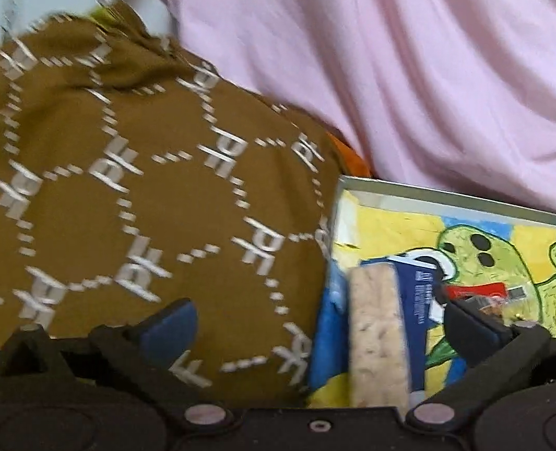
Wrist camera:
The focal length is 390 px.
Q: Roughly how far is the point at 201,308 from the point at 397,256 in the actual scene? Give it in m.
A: Around 0.198 meters.
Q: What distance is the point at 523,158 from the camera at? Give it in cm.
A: Around 37.8 centimeters.
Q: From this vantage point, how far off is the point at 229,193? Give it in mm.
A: Around 262 millimeters.
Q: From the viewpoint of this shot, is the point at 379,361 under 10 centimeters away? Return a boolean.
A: False
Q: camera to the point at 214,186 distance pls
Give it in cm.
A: Around 26.1 centimeters.
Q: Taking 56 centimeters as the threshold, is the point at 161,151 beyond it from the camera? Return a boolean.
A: False
